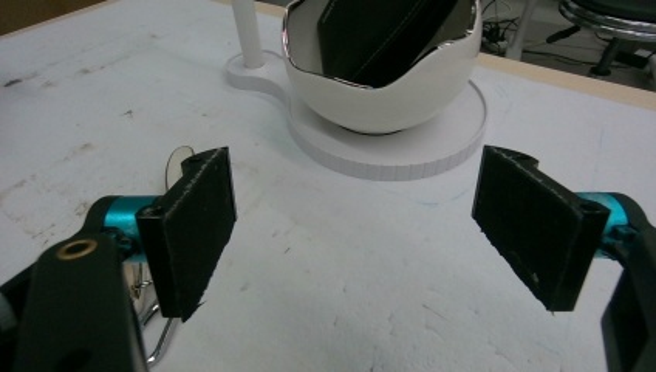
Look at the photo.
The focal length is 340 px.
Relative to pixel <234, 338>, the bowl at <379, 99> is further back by 3 centimetres.
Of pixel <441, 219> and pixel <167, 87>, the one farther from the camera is pixel <167, 87>.
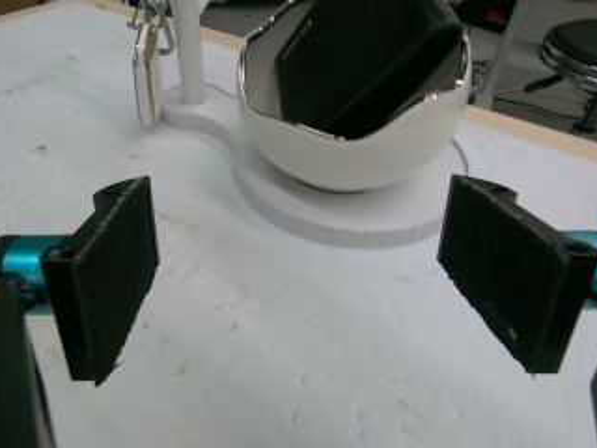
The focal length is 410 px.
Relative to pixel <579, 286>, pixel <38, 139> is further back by 23 centimetres.
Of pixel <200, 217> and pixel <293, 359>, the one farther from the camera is pixel <200, 217>.
